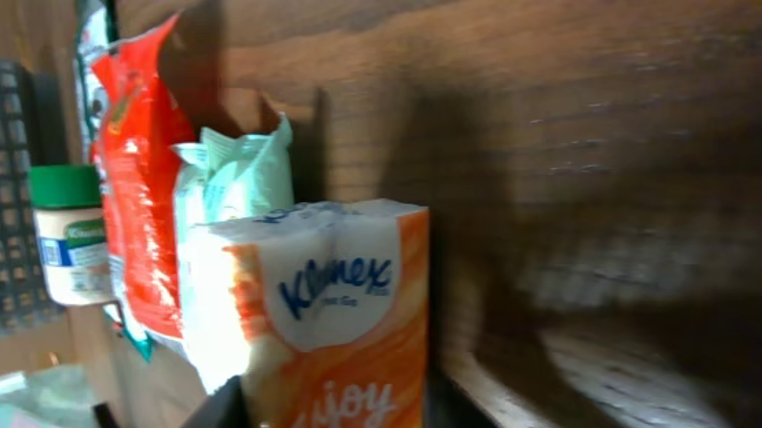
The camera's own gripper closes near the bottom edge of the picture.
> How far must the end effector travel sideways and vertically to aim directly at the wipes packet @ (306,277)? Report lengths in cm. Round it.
Move 0 centimetres to the left and 3 centimetres up to align with the wipes packet @ (306,277).
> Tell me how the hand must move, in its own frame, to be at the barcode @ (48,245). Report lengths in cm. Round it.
The fingertips will meet the barcode @ (48,245) after a gripper-frame move of 16 centimetres to the left, 4 centimetres down and 16 centimetres forward.
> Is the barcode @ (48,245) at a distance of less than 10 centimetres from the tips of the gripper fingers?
No
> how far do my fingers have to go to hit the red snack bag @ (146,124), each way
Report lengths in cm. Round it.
The move is 7 centimetres to the left, 4 centimetres up and 11 centimetres forward.
